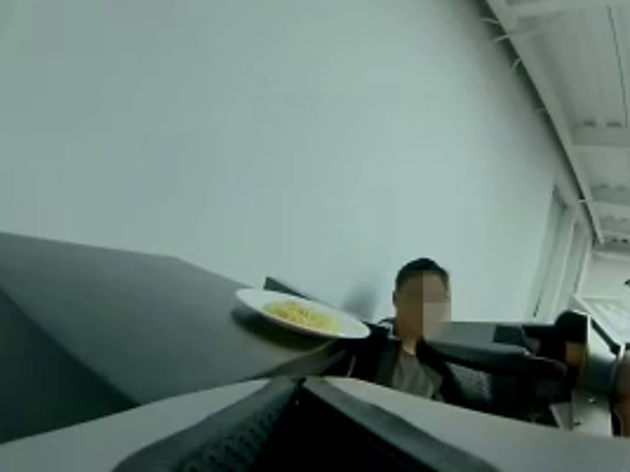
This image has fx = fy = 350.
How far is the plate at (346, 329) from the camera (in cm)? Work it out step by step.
Actual size ≈ 15.4 cm
Edges: (237, 296), (368, 335)
Size in the image = √((368 - 237)² + (335 - 296)²) = 137 px
Depth = focal length × actual size / size in the image = 350 × 15.4 / 137 = 39.3 cm
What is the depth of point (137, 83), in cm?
77.7
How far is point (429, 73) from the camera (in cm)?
152.5
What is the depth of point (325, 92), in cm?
115.2
